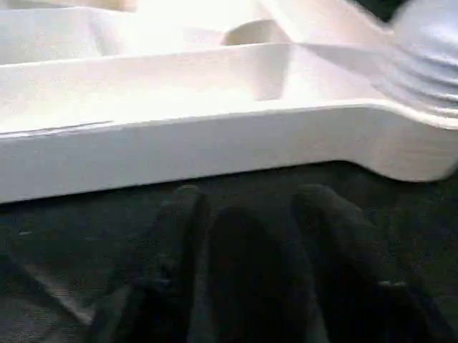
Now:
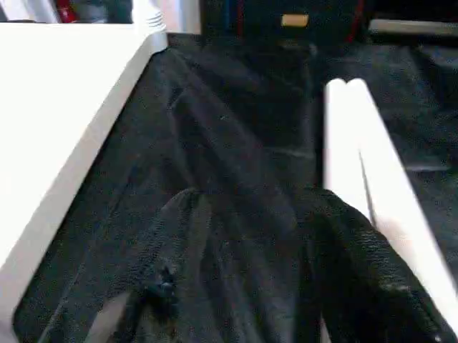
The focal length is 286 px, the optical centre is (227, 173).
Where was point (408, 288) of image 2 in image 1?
on the gripper
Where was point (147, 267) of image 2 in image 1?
on the gripper
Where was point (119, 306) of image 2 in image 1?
on the gripper
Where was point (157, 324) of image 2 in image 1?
on the gripper
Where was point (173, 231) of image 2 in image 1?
on the gripper
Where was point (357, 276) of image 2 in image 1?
on the gripper
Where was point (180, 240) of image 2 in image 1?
on the gripper
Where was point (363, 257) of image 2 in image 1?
on the gripper
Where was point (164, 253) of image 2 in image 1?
on the gripper
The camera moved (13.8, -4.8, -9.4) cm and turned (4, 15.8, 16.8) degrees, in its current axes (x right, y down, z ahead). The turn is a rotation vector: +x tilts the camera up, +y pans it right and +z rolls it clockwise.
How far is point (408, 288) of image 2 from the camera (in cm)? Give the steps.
Match in image 1: it moves with the camera, so can't triangulate
Depth ≈ 6.2 cm
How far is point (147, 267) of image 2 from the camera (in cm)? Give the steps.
Match in image 1: it moves with the camera, so can't triangulate
Depth ≈ 6.8 cm
